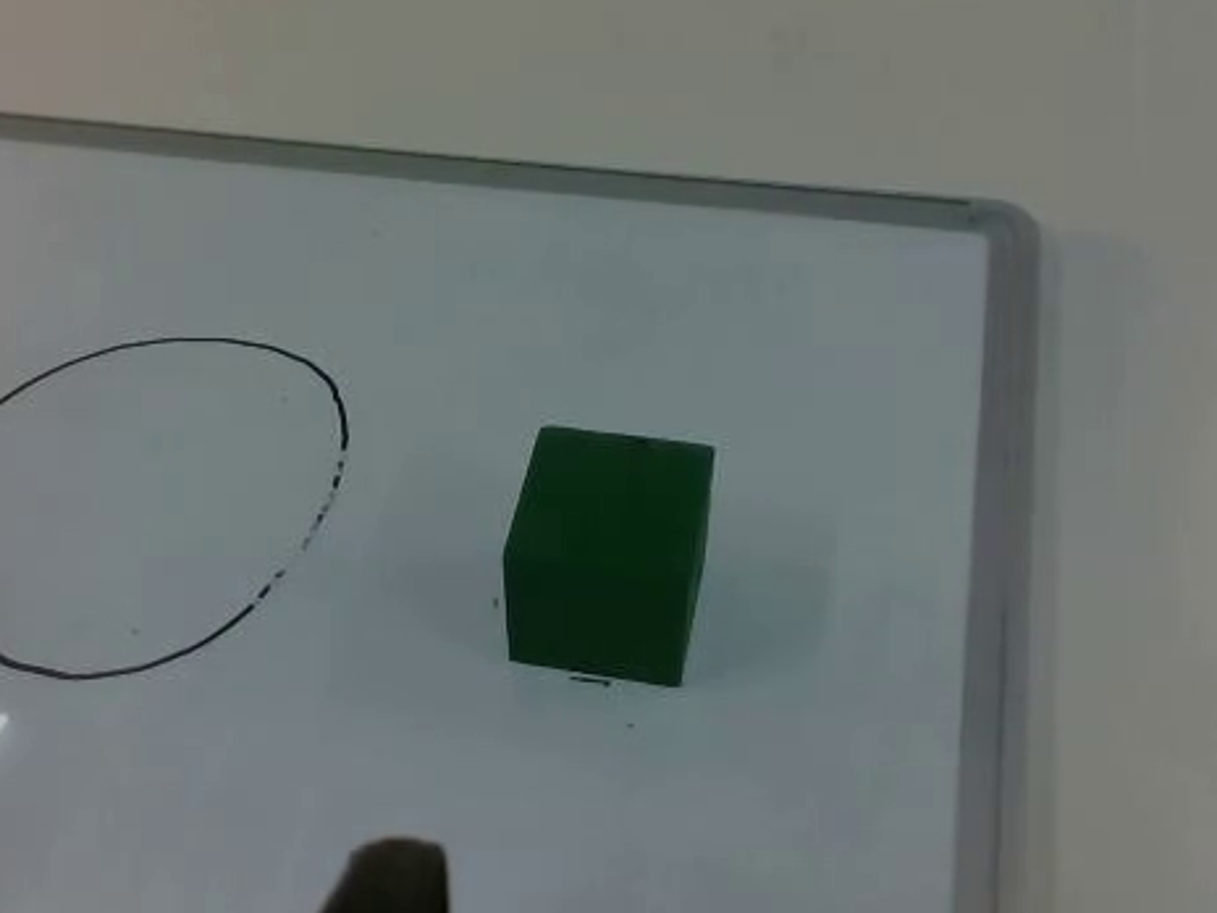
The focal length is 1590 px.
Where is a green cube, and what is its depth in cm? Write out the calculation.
Pixel: (609, 552)
Edges: (589, 678), (619, 433)
Span in pixels = √((619 - 589)² + (678 - 433)²) = 247 px
Real span ≈ 6.9 cm
Distance = focal length · real span / span in pixels = 1590 · 6.9 / 247 = 44.4 cm
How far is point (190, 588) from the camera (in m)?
0.475
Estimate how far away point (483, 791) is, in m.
0.424
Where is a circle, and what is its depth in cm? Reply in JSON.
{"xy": [145, 502], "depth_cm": 49.9}
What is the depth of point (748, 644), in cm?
45.0
